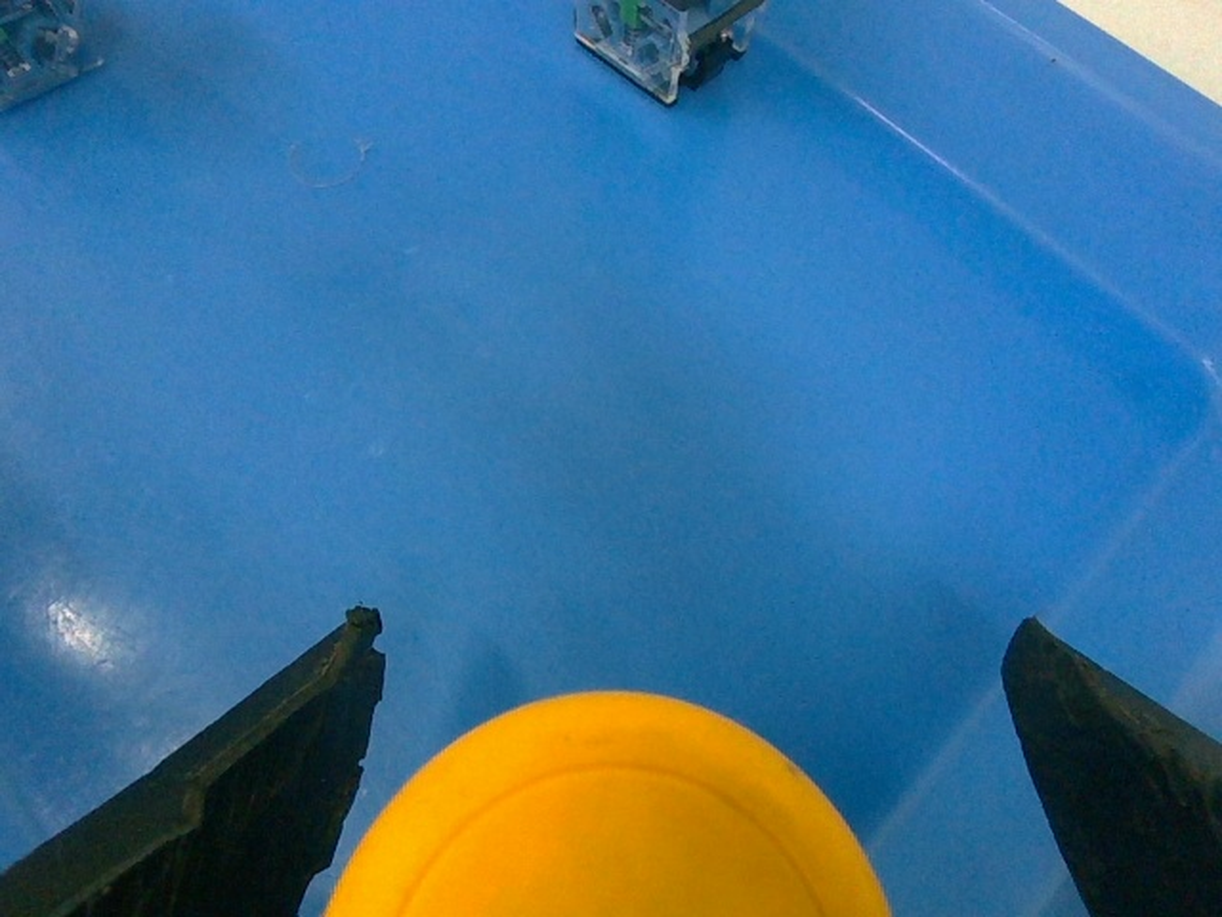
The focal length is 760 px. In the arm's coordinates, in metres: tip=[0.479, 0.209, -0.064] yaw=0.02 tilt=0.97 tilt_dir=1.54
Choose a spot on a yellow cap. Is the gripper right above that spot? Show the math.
Yellow cap: at (583, 803)
Where the gripper would land: (666, 682)
Gap right in the image ≈ -0.014 m
Gap up in the image ≈ -0.020 m
Image right, in the arm's axes = (cos(yaw), sin(yaw)) = (cos(0.02), sin(0.02)) = (1.000, 0.020)
Image up, in the arm's axes = (-sin(yaw), cos(yaw)) = (-0.020, 1.000)
Move = gap right · image right + gap up · image up = -0.014 · (1.000, 0.020) + (-0.020) · (-0.020, 1.000) = (-0.014, -0.020) m
Goal = tip + move = (0.479, 0.209) + (-0.014, -0.020) = (0.465, 0.189) m
Length of the move = √((-0.014)² + (-0.020)²) = 0.024 m
Lined up (within 0.02 m)? 0.024 ≥ 0.02, so no
